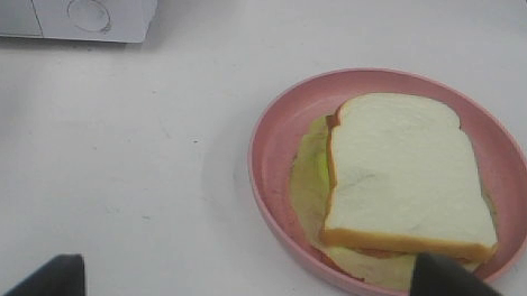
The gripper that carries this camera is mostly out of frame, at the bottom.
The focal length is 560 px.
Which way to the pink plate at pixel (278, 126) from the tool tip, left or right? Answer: My answer: right.
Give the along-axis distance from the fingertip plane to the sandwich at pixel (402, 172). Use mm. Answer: Approximately 249 millimetres.
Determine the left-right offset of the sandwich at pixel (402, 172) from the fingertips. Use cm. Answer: Close to 11 centimetres right.
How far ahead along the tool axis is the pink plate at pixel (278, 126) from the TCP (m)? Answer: I'd say 0.33 metres.
